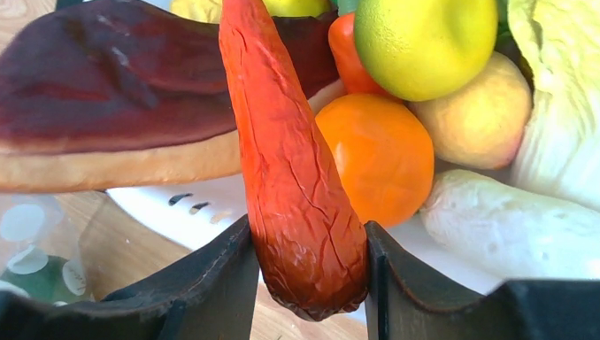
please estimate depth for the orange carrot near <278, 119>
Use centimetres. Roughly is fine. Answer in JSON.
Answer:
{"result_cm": 13}
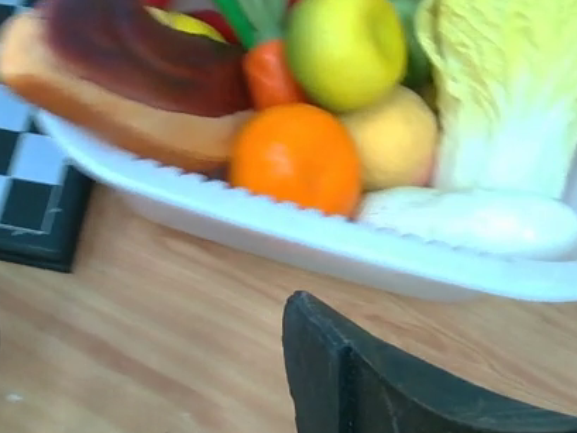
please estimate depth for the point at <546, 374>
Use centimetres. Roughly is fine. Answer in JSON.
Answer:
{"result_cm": 43}
